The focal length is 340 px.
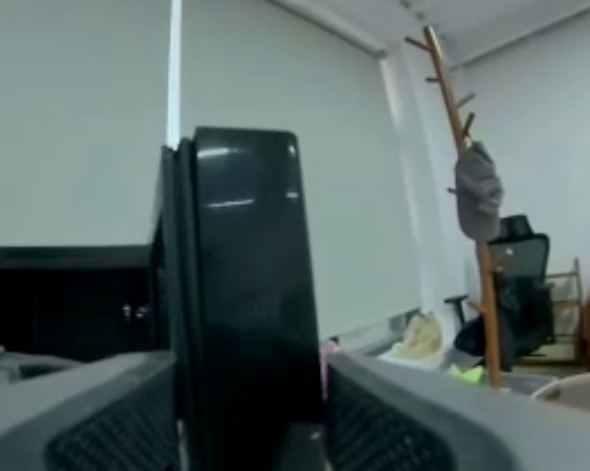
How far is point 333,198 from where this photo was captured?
1.86m

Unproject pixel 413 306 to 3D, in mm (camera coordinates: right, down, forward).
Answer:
(821, 496, 2323)

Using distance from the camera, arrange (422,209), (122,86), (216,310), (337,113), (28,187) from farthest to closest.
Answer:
(422,209), (337,113), (122,86), (28,187), (216,310)

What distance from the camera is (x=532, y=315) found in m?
1.92

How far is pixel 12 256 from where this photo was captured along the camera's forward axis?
0.38 meters

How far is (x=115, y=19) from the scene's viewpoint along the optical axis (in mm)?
1090

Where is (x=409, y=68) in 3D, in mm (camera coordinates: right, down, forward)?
(914, -1263, 2374)

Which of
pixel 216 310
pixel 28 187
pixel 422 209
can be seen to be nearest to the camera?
pixel 216 310

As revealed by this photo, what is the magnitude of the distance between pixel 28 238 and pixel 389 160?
2161 mm

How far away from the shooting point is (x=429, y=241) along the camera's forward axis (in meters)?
2.34

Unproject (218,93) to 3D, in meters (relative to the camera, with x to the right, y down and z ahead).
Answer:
(-0.341, -0.645, 1.416)

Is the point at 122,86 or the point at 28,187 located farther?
the point at 122,86

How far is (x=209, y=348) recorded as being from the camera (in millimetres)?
102

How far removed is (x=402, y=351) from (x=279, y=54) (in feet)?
6.06

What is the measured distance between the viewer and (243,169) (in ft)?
0.35

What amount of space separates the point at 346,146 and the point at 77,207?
1.53m

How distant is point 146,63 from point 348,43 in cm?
161.4

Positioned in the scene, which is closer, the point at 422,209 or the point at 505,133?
the point at 422,209

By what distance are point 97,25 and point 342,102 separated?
1483 millimetres

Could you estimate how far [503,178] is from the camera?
2.79 m

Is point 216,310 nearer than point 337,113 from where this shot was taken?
Yes

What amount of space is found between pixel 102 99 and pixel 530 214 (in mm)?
3179

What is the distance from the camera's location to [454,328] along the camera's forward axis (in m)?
2.20
